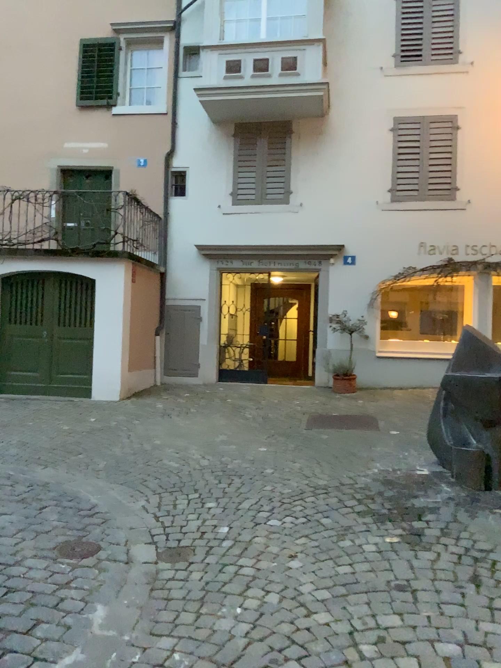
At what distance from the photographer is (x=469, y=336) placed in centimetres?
468

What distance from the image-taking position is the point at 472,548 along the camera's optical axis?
3.10 m

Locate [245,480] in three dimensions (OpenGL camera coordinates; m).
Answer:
(-0.03, -1.26, -4.55)

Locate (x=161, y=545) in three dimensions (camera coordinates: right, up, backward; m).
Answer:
(-0.53, -1.32, -3.35)

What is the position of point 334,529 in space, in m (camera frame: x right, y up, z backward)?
(0.52, -1.26, -3.43)

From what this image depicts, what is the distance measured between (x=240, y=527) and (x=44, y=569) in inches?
47.5

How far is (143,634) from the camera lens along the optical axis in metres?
2.41

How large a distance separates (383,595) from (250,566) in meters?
0.74

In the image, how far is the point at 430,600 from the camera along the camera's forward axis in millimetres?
2574

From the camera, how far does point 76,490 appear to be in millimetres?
4324

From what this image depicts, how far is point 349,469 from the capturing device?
4.62 meters

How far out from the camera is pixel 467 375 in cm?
416

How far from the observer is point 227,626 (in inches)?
96.4

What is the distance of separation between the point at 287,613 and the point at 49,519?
6.30ft

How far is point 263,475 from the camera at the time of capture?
4656mm
